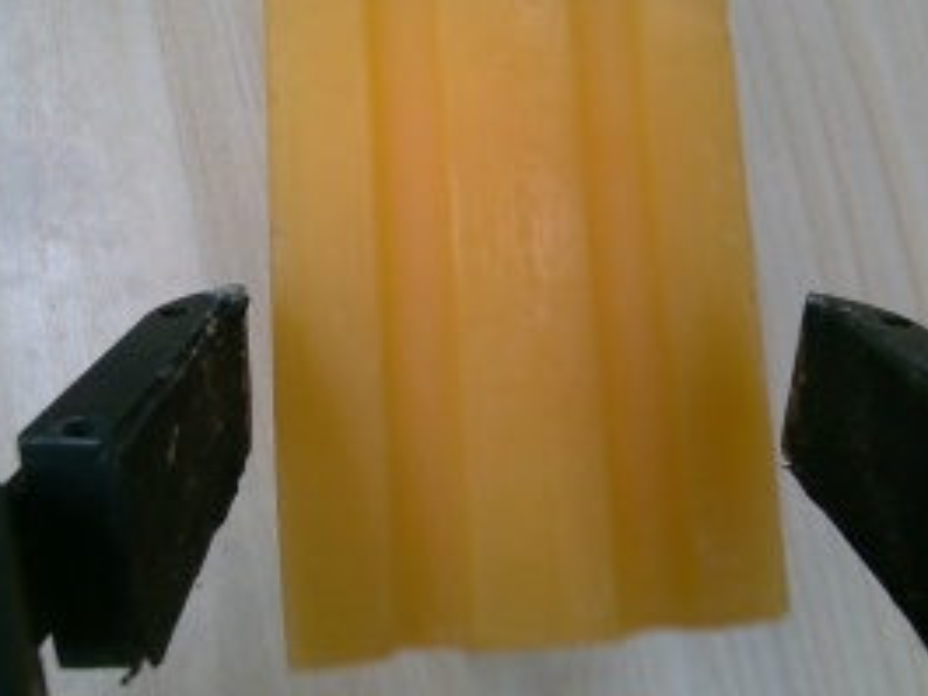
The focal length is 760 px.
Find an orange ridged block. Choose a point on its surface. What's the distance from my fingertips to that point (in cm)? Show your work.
Where the fingertips would meet: pixel (503, 334), depth ≈ 11.2 cm
Orange ridged block: pixel (523, 452), depth ≈ 10.2 cm
Forward = object depth - fingertip depth = 10.2 - 11.2 = -1.0 cm
Right of the fingertips ≈ 0.2 cm
Down from the fingertips ≈ 1.5 cm
Straight-line distance = √(forward² + right² + down²) = √((-1.0)² + 0.2² + 1.5²) = 1.8 cm
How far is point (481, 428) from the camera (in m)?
0.10
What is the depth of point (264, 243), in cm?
19.0
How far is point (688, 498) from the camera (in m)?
0.10
